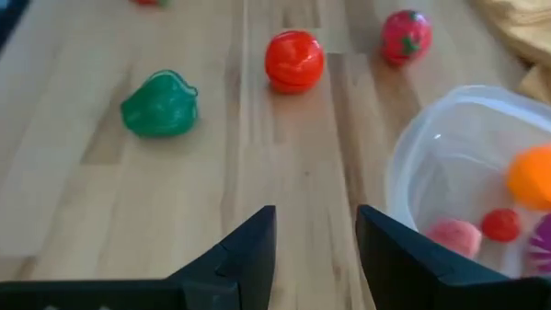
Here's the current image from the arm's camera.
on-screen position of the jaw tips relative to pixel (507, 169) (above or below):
below
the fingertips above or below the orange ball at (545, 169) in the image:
below
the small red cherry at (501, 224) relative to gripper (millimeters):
right: 139, down: 57, forward: 88
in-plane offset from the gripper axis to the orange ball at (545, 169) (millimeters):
right: 176, down: 22
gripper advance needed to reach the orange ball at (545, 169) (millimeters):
108
